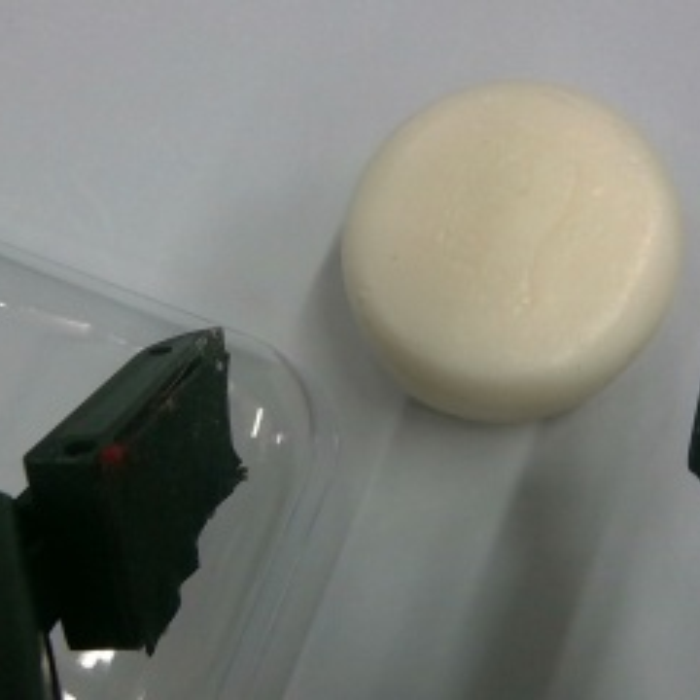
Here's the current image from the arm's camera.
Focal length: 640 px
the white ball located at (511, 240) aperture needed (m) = 0.065
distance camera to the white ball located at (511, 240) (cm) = 11.6
